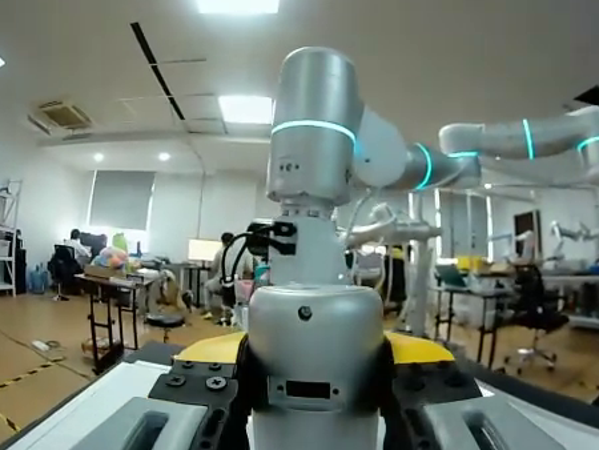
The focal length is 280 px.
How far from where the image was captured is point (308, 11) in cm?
161.6

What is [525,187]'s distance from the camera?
389.4 cm

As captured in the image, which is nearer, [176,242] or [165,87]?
[165,87]

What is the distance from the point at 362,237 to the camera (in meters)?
1.480

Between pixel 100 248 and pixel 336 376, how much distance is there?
5166 millimetres

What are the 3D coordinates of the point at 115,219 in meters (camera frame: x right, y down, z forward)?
(-3.235, -0.074, 4.175)

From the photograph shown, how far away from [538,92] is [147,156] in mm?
5526

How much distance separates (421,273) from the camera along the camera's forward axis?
80.92 inches

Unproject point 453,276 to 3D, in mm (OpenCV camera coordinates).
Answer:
(1330, 461, 2172)

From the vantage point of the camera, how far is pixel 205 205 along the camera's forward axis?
4.593m

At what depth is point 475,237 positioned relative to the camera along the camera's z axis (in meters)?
4.349

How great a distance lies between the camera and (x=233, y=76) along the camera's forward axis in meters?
2.449

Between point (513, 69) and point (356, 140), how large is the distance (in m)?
2.721

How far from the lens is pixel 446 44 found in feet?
5.704

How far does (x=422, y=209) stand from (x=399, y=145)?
4.629 m

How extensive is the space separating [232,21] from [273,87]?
993mm

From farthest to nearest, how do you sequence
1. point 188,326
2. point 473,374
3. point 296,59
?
point 188,326
point 473,374
point 296,59

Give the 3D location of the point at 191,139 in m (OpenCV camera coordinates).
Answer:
(-1.553, -1.196, 3.658)

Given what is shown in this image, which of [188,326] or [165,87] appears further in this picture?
[188,326]

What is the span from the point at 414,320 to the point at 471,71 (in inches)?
91.04

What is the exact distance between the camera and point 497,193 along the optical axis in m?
4.225

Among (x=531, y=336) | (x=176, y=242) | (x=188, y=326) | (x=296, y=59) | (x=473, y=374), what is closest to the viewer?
(x=296, y=59)

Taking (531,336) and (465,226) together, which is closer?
(531,336)
